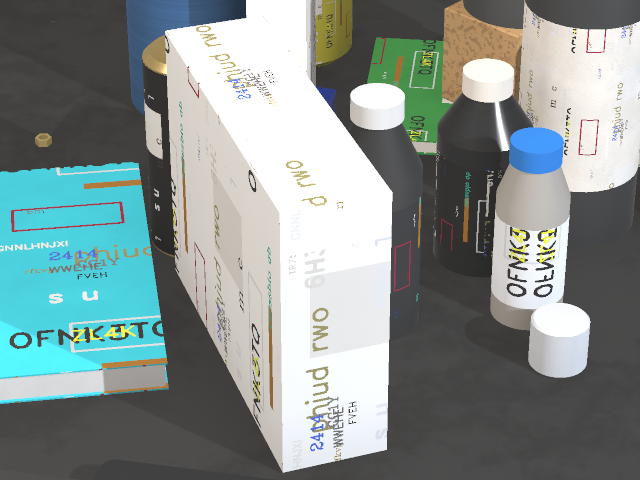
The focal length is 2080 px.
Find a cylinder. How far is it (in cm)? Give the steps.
Location: (559, 340)
Edge pixels: (556, 377), (561, 303)
Size in the image = sqrt((561 - 556)^2 + (377 - 303)^2) = 74 px
True size ≈ 4.2 cm
Depth = focal length * true size / size in the image = 2080 * 4.2 / 74 = 118.1 cm
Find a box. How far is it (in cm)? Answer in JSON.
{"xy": [280, 241], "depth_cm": 101.9}
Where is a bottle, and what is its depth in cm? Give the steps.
Location: (473, 166)
Edge pixels: (446, 268), (502, 61)
Size in the image = sqrt((502 - 446)^2 + (268 - 61)^2) = 214 px
True size ≈ 13.3 cm
Depth = focal length * true size / size in the image = 2080 * 13.3 / 214 = 129.3 cm
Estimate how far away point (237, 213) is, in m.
1.090
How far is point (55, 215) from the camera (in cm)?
128.1
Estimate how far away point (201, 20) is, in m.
1.371
